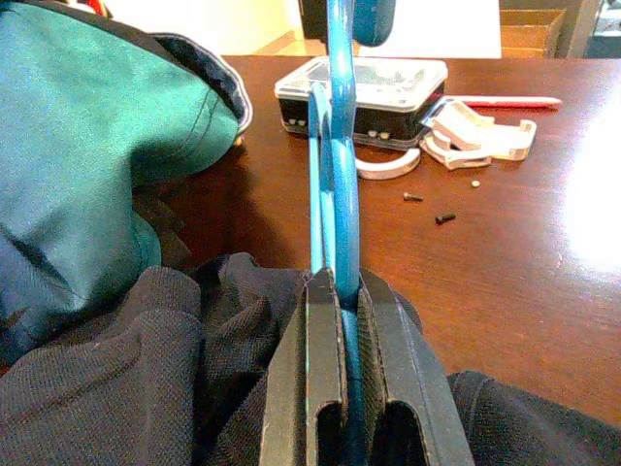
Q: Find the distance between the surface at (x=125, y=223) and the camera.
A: Approximately 159 mm
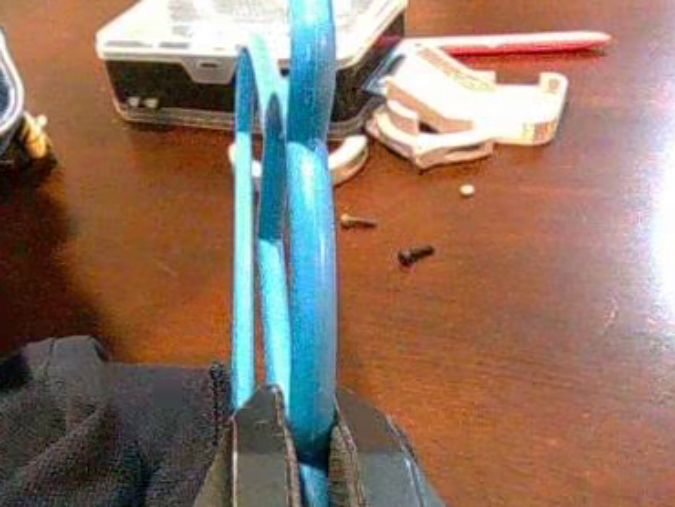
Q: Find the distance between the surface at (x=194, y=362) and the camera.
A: Approximately 264 mm
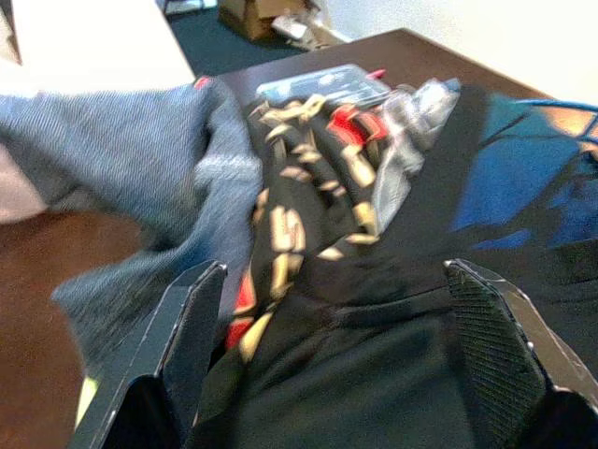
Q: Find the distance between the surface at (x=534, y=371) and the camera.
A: Approximately 69 mm
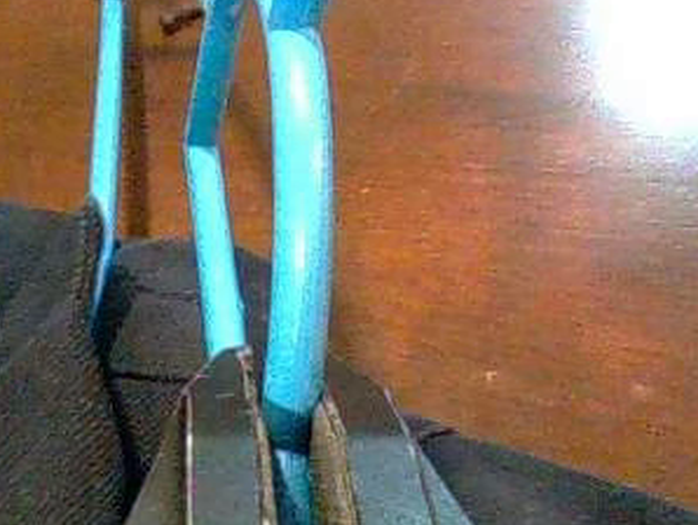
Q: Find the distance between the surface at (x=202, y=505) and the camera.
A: Approximately 73 mm
